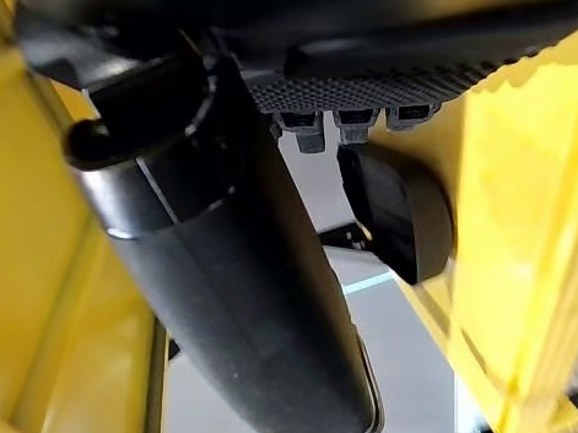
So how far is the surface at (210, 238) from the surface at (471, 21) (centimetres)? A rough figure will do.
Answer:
Between the surface at (210, 238) and the surface at (471, 21), the distance is 5cm.
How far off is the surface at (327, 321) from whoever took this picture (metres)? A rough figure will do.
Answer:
The z-distance from the camera to the surface at (327, 321) is 0.07m.
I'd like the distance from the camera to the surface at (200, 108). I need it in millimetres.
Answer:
The surface at (200, 108) sits 51mm from the camera.
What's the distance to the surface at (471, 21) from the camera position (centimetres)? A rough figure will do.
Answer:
The camera sees the surface at (471, 21) at a depth of 5cm.
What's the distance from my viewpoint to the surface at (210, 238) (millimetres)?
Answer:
From the viewpoint of this photo, the surface at (210, 238) is 53mm away.
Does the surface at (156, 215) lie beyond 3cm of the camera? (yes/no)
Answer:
yes
